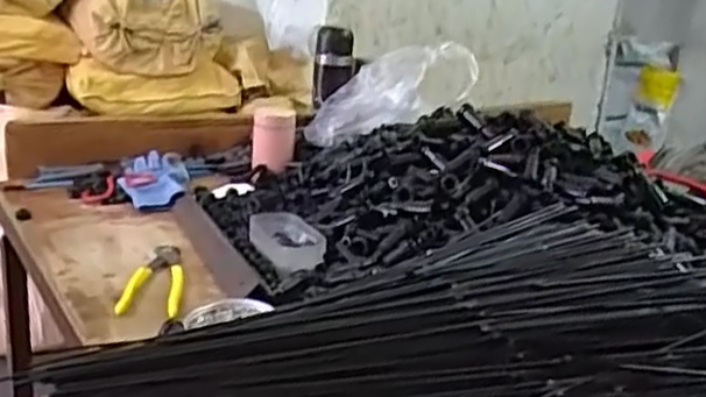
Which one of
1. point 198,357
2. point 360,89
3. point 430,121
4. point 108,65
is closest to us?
point 198,357

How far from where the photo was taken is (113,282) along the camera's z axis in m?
0.87

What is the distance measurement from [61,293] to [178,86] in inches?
55.41

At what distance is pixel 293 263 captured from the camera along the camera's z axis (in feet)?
2.95

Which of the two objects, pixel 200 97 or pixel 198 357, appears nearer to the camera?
pixel 198 357

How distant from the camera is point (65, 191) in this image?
112.8 centimetres

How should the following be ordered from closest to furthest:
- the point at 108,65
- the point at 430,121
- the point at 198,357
the point at 198,357
the point at 430,121
the point at 108,65

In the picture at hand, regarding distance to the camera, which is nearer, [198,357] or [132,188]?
[198,357]

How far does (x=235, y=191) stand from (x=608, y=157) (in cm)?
50.1

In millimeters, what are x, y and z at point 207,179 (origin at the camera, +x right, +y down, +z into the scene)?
(-216, -28, 1204)

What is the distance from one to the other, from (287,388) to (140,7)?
171.1cm

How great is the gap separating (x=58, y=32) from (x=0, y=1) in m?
0.16

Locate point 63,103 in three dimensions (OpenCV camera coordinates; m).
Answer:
(-0.783, -0.258, 2.193)

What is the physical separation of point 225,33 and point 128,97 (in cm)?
30.9

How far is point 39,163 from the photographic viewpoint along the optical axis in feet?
3.94

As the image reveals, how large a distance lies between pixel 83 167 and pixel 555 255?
0.76m

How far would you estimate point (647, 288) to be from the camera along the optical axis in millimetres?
673

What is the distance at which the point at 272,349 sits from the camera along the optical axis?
0.57 meters

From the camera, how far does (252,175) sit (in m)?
1.24

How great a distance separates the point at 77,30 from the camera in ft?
7.25

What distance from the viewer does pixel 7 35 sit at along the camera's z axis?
214.9 centimetres

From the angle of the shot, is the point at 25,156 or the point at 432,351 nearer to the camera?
the point at 432,351

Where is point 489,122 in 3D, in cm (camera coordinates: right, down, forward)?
(17.9, -9.9, 105.4)
